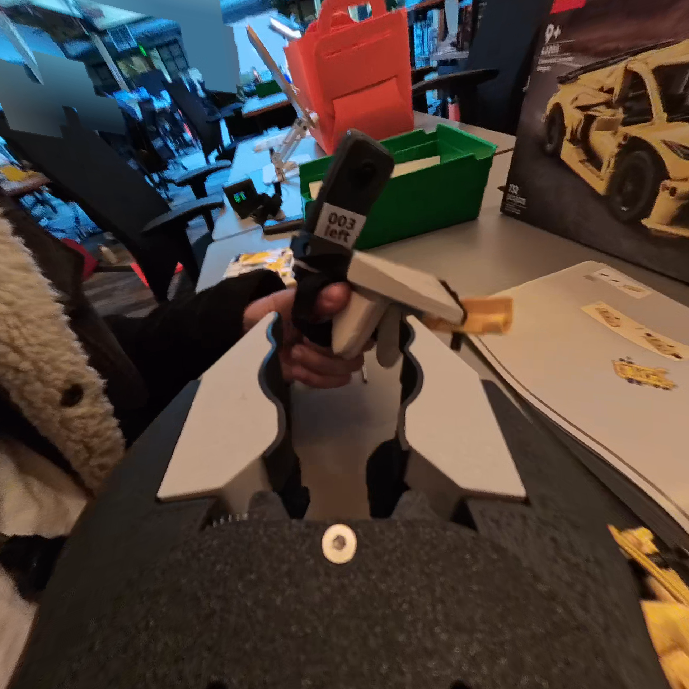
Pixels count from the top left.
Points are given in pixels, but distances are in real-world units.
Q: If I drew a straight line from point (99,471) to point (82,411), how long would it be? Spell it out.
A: fifty-three millimetres
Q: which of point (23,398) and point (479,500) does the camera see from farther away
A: point (23,398)
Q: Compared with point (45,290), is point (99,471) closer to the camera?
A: nope
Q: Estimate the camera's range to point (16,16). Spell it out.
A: three thousand nine hundred fifty-four millimetres
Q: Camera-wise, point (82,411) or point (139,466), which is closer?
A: point (139,466)
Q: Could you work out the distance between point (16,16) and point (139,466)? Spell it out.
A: seven thousand four hundred thirty-one millimetres
